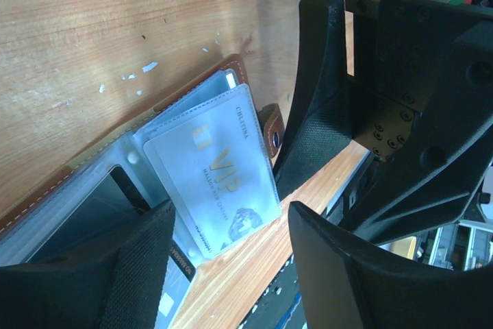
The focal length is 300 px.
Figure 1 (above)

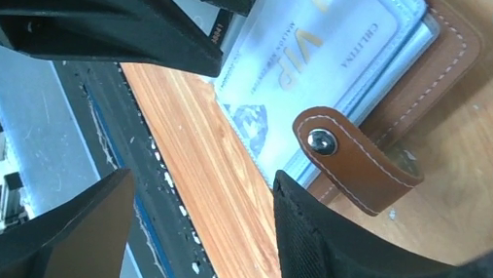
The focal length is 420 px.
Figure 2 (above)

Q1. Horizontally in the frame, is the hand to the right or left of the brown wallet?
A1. left

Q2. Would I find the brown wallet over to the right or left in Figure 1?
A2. left

